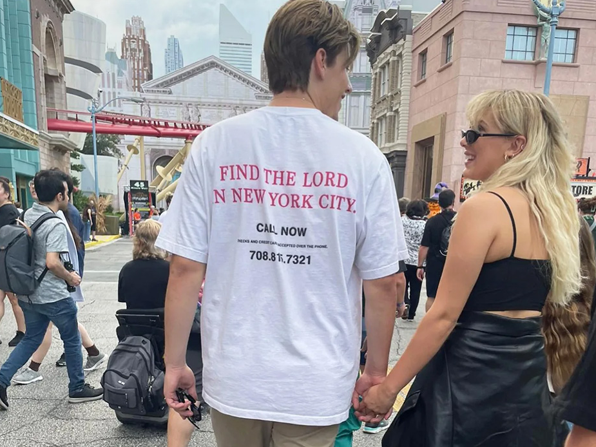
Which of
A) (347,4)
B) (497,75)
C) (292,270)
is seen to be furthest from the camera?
(347,4)

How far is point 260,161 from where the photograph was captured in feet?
4.32

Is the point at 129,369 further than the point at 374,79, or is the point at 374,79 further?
the point at 374,79

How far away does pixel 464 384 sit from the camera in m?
1.44

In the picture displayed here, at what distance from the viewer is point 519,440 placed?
4.66ft

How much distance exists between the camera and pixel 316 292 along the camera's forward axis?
51.5 inches

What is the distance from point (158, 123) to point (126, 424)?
39404 mm

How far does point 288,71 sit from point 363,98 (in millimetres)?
65879

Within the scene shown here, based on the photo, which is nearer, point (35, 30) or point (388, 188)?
point (388, 188)

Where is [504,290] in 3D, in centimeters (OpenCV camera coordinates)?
(74, 24, 141)

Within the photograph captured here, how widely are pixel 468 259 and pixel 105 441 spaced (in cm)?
293

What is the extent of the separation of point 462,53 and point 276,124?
70.1ft

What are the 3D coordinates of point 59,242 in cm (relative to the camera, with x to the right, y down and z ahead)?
(-198, 16, 339)

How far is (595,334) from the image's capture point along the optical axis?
688 millimetres

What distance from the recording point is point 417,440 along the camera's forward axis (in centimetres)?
152

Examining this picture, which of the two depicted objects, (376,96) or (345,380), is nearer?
(345,380)

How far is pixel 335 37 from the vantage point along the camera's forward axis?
1.34m

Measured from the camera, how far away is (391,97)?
27720mm

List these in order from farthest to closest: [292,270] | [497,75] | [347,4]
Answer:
[347,4] > [497,75] > [292,270]

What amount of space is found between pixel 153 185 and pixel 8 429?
29282mm

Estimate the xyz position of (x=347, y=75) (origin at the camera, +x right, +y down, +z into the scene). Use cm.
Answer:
(19, -55, 151)

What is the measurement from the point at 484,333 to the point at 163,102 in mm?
74076

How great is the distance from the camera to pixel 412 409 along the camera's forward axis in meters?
1.55
